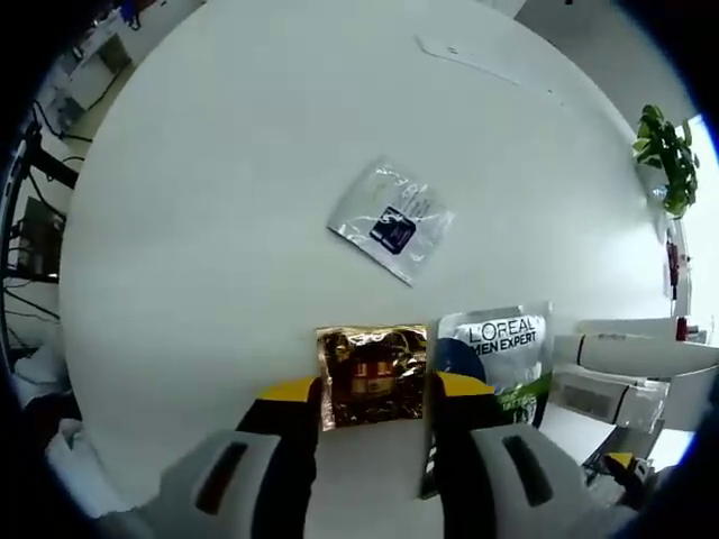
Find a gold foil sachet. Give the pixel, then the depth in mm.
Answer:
[373, 376], 127 mm

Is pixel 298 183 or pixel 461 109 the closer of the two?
pixel 298 183

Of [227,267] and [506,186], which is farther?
[506,186]

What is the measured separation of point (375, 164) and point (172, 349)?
186 millimetres

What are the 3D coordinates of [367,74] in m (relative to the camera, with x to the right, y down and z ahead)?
(0.004, -0.172, 0.157)

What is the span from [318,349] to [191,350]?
8.6 cm

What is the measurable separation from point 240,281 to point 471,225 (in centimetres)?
15.2

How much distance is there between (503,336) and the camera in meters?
0.14

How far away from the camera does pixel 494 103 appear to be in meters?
0.17

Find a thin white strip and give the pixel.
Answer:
(471, 58)

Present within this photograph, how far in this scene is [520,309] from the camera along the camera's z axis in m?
0.15

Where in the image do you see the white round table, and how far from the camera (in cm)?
(214, 168), 13.2 cm

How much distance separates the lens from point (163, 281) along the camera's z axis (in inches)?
4.65

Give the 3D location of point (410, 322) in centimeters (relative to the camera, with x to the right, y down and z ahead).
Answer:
(2.7, 3.1, 13.5)

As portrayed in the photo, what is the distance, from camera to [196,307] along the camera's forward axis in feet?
0.39

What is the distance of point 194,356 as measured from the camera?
0.12 meters

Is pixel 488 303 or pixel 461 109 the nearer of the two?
pixel 488 303

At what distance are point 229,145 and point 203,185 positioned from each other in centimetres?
3.5

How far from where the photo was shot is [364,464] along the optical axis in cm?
11.9

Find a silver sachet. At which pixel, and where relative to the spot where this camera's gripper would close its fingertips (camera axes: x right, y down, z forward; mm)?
[390, 222], offset (18, -78, 16)

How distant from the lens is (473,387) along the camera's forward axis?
3.08 inches

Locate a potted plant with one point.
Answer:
[665,157]
